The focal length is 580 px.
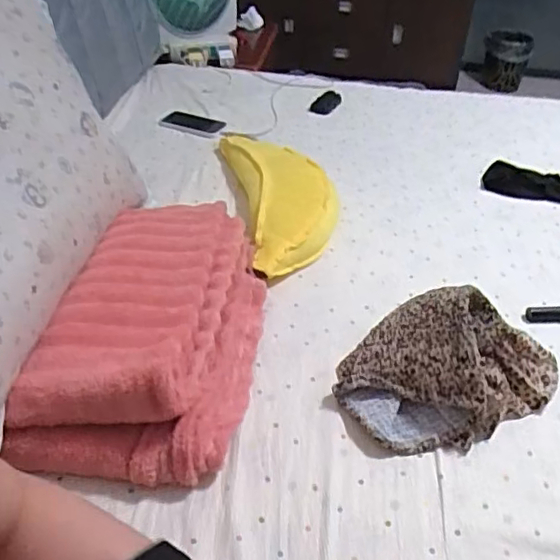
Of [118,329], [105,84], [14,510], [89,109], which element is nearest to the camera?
[14,510]

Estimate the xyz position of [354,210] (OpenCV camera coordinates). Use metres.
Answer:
(0.143, -0.132, 1.107)

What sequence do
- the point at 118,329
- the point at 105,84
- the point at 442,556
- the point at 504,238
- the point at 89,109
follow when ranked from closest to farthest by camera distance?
the point at 442,556 < the point at 118,329 < the point at 89,109 < the point at 504,238 < the point at 105,84

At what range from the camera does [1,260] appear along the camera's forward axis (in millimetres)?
642

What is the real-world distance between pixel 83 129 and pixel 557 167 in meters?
0.992

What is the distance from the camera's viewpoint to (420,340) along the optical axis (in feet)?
2.387

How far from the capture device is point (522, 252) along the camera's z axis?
3.406 ft

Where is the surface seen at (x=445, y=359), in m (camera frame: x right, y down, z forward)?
(0.204, 0.098, 0.697)

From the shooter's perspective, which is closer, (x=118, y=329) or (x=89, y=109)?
(x=118, y=329)

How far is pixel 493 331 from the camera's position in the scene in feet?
2.548

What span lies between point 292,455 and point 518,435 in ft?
0.940

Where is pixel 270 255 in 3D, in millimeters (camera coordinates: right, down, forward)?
(-14, -38, 927)

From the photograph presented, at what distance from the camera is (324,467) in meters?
0.664

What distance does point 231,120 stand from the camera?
1.467m

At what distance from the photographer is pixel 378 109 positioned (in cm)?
151.2

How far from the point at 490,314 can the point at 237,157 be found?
59.7 centimetres

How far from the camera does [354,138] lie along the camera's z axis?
1.384m

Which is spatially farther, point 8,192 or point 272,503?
point 8,192

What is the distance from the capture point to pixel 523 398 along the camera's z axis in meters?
0.741

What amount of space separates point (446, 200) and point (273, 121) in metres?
0.497

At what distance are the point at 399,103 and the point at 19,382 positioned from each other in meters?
1.231

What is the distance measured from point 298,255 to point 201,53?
1.025 metres

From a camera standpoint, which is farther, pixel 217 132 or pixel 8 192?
pixel 217 132
